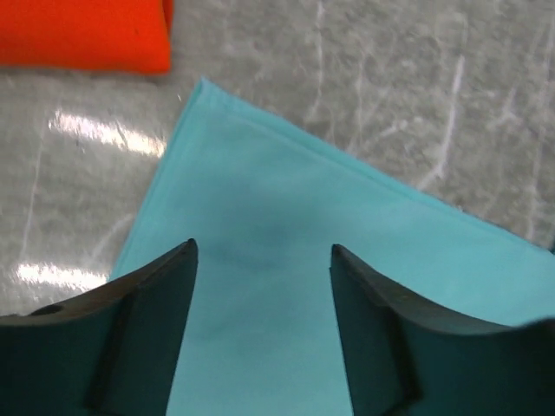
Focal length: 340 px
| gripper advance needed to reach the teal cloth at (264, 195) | 81 millimeters |
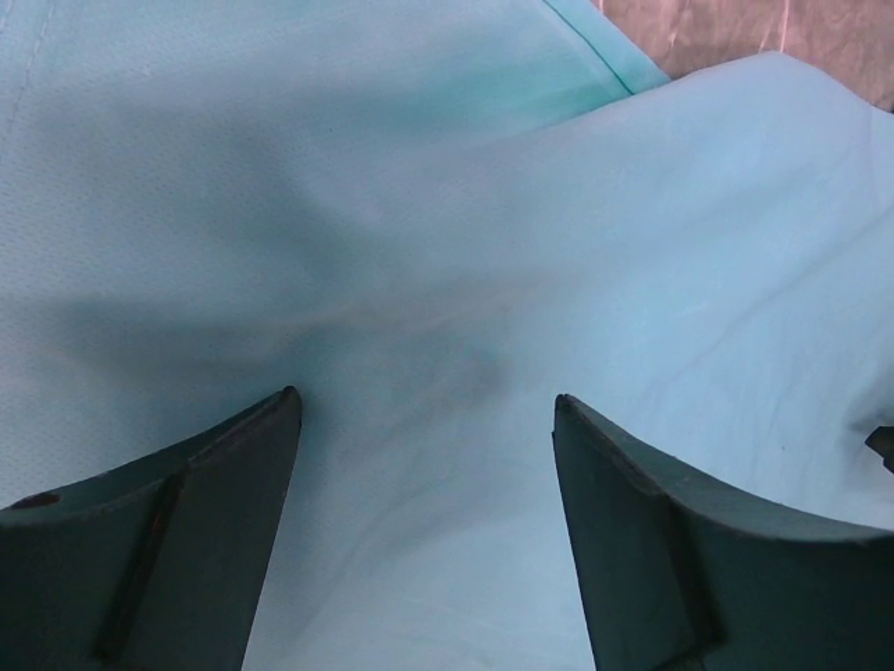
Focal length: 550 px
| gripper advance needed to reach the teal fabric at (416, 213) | 46 millimeters |
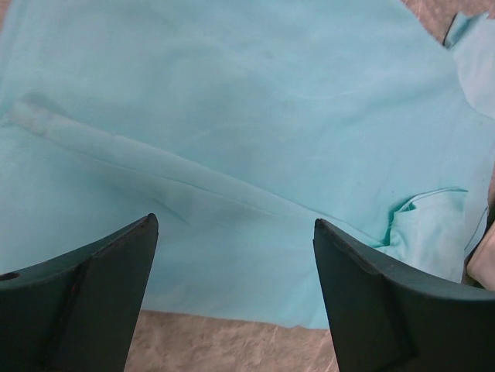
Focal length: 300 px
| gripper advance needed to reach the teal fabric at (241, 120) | 108 millimeters |
